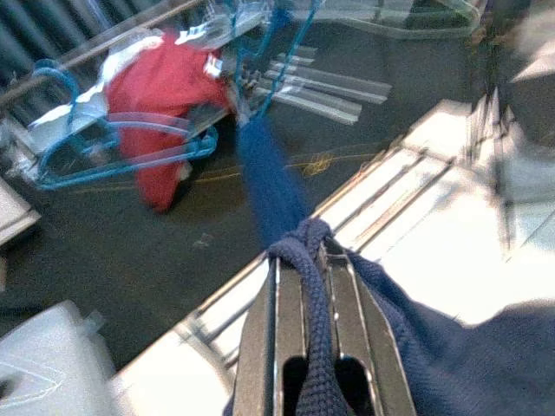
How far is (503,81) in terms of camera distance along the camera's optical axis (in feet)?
3.434

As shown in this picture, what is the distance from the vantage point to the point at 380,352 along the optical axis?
6.7 cm

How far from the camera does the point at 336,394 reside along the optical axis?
6.6cm

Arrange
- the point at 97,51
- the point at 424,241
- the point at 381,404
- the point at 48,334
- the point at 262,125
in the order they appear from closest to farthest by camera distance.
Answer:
1. the point at 381,404
2. the point at 97,51
3. the point at 262,125
4. the point at 48,334
5. the point at 424,241

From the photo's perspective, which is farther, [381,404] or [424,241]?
[424,241]

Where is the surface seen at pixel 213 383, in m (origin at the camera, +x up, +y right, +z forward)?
(-0.525, -0.202, 1.049)

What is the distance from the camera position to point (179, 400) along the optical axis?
1046mm

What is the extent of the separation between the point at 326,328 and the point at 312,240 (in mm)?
31

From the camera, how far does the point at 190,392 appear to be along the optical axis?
1.054m

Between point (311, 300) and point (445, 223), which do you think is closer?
point (311, 300)

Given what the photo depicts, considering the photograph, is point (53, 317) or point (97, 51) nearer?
point (97, 51)

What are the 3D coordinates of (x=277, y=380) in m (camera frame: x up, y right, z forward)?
(-0.031, -0.001, 0.064)

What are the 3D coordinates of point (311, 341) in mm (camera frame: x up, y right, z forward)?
(-27, 6, 70)

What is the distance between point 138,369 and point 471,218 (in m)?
1.217

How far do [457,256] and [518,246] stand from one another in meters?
0.177

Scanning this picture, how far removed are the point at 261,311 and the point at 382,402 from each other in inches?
1.17

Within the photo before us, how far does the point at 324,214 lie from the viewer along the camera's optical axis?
1396 millimetres

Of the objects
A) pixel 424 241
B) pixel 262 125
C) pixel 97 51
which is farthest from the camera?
pixel 424 241

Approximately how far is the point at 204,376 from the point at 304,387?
1.147 metres

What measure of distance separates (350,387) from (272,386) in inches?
0.61

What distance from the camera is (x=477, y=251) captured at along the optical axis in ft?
3.580

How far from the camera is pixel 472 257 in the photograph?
108.3 centimetres

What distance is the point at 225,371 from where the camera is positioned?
3.497 ft
